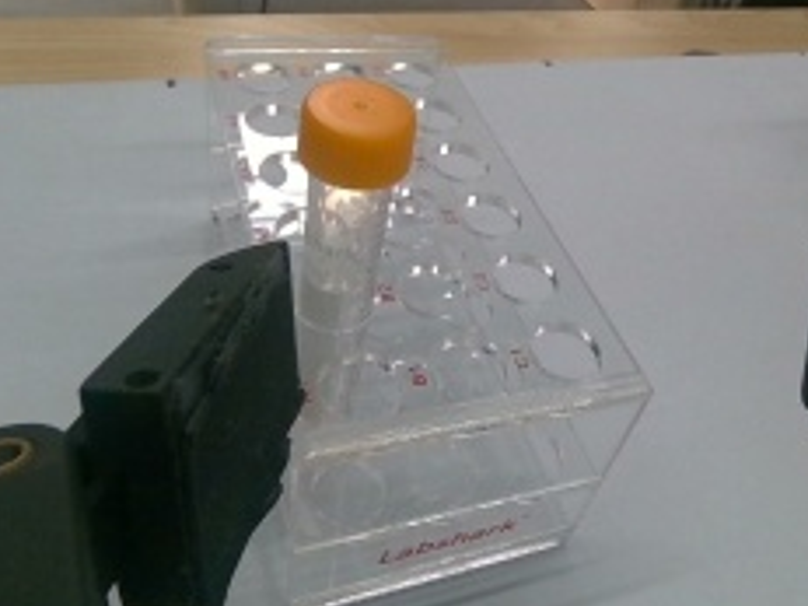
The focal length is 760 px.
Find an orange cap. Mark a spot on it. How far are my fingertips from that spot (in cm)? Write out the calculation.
Where the fingertips would meet: at (542, 293), depth ≈ 11.2 cm
Orange cap: at (355, 113), depth ≈ 13.5 cm
Forward = object depth - fingertip depth = 13.5 - 11.2 = 2.3 cm
Right of the fingertips ≈ -3.1 cm
Down from the fingertips ≈ -3.1 cm
Distance = √(forward² + right² + down²) = √(2.3² + (-3.1)² + (-3.1)²) = 5.0 cm
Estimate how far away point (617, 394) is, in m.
0.167
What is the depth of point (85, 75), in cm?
37.1
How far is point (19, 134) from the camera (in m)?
0.299
